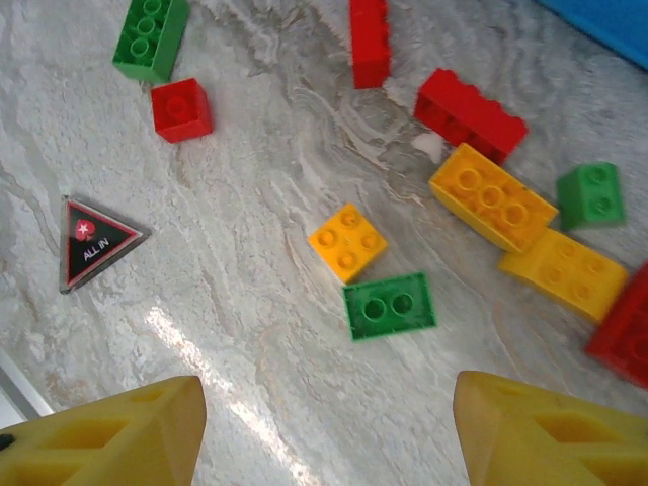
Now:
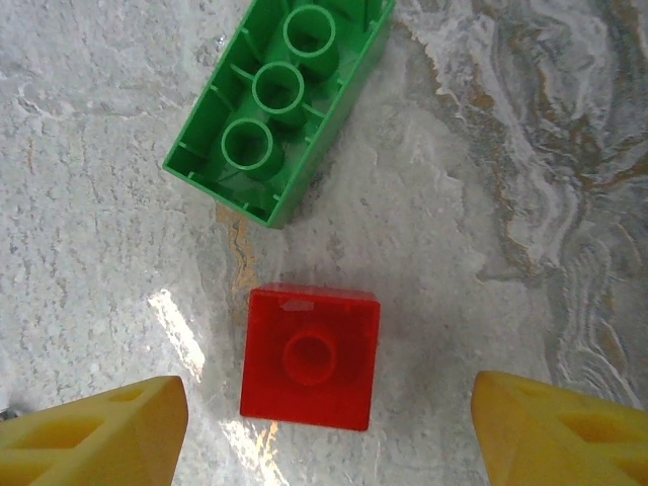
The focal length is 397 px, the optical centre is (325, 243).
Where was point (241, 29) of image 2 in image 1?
[128, 12]
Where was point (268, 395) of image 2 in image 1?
[164, 123]
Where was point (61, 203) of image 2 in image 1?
[78, 109]
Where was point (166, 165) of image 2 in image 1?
[112, 62]
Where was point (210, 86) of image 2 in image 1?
[122, 32]
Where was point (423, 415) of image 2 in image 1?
[241, 135]
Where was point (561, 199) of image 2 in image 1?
[271, 38]
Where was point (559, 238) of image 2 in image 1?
[275, 52]
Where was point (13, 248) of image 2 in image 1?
[62, 133]
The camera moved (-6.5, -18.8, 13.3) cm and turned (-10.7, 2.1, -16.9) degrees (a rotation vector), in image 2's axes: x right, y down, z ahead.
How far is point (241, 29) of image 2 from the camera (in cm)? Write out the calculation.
In image 1: (128, 12)
Lens distortion: small
Without the rotation = (128, 12) rotated by (10.7, -2.1, 16.9) degrees = (178, -168)
Shift in y = -168 − 29 = -197 px
Pixels from centre = -168 − 243 = -411 px
Depth = (focal length × move down − pixels from centre × move ahead) ÷ shift = (397 × (-18.8) − (-411) × 13.3) ÷ (-197) = (-7463.6 − (-5466.3)) ÷ (-197) = -1997.3 ÷ (-197) = 10.1 cm
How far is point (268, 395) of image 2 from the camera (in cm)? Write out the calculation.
In image 1: (164, 123)
Lens distortion: small
Without the rotation = (164, 123) rotated by (10.7, -2.1, 16.9) degrees = (190, -16)
Shift in y = -16 − 395 = -411 px
Pixels from centre = -16 − 243 = -259 px
Depth = (focal length × move down − pixels from centre × move ahead) ÷ shift = (397 × (-18.8) − (-259) × 13.3) ÷ (-411) = (-7463.6 − (-3444.7)) ÷ (-411) = -4018.9 ÷ (-411) = 9.8 cm
